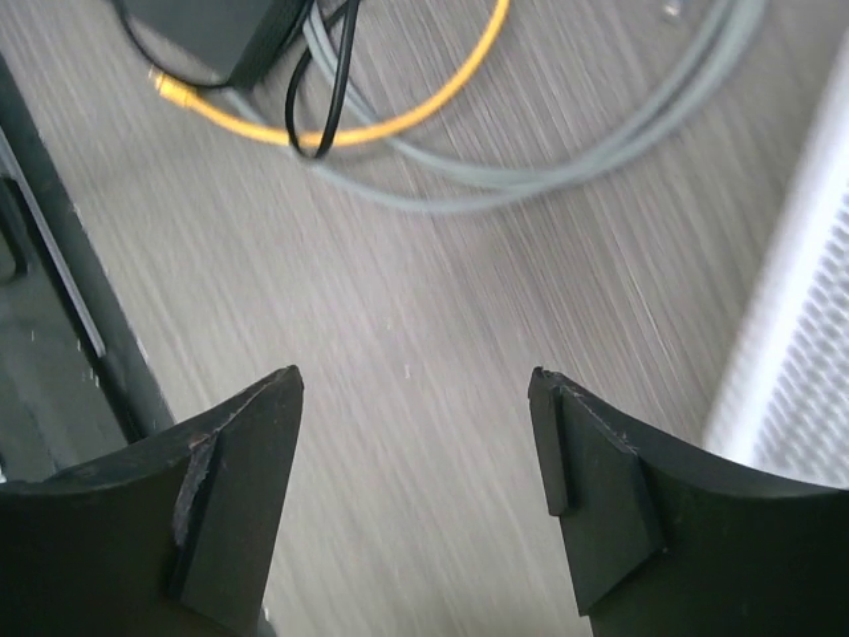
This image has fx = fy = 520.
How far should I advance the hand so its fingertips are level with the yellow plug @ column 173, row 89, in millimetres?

236 millimetres

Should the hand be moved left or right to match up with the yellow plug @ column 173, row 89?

left

